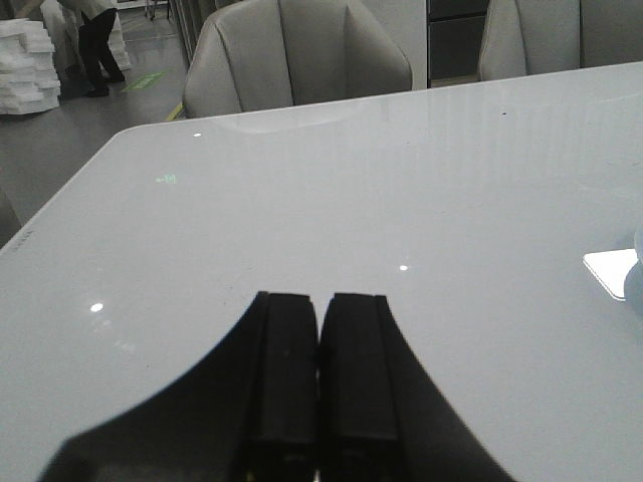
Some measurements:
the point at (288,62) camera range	113.1 cm.
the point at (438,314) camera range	35.9 cm.
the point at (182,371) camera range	33.9 cm.
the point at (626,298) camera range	35.0 cm.
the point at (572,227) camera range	43.7 cm.
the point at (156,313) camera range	40.1 cm.
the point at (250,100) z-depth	110.5 cm.
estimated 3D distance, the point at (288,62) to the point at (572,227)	83.8 cm.
